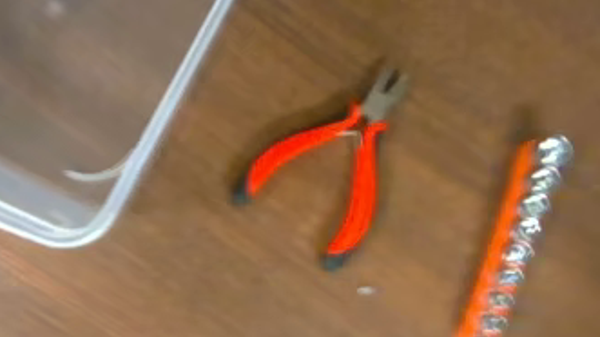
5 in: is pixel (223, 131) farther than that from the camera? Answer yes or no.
yes
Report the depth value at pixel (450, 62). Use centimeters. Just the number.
33.2
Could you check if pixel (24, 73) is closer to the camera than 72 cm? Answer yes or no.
yes
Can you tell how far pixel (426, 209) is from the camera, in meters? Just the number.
0.323
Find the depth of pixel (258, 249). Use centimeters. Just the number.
31.0
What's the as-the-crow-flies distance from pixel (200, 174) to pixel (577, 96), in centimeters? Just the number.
21.3
